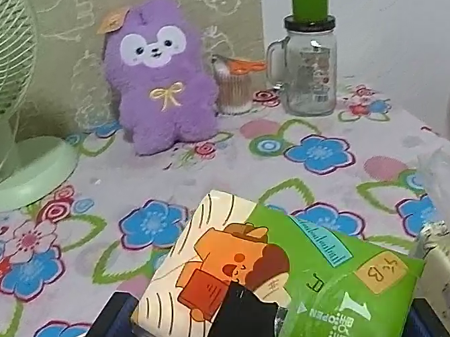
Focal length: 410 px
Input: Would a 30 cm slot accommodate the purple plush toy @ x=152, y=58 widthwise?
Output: Yes
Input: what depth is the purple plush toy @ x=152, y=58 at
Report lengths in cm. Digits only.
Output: 51
